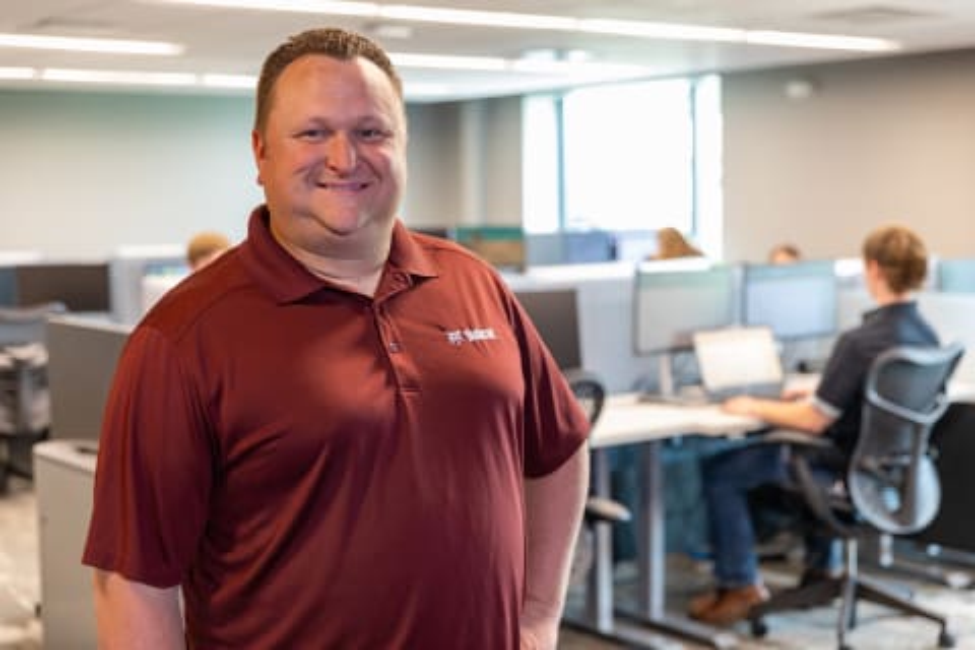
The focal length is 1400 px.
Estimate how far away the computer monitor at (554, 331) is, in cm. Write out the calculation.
Edges: (562, 288), (562, 370)
Physical size ~ 26.2 cm
Size in pixels = 370 - 288 = 82 px
Distance = focal length * physical size / size in pixels = 1400 * 26.2 / 82 = 447.3 cm
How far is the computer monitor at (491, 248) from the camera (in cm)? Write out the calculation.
Edges: (453, 237), (525, 239)
Physical size ~ 34.7 cm
Size in pixels = sqrt((525 - 453)**2 + (239 - 237)**2) = 72 px
Distance = focal length * physical size / size in pixels = 1400 * 34.7 / 72 = 674.7 cm
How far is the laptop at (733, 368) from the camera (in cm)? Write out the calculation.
Edges: (697, 363), (781, 363)
Physical size ~ 28.7 cm
Size in pixels = 781 - 697 = 84 px
Distance = focal length * physical size / size in pixels = 1400 * 28.7 / 84 = 478.3 cm
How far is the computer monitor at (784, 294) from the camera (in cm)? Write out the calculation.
Edges: (742, 299), (836, 299)
Physical size ~ 35.6 cm
Size in pixels = 836 - 742 = 94 px
Distance = focal length * physical size / size in pixels = 1400 * 35.6 / 94 = 530.2 cm
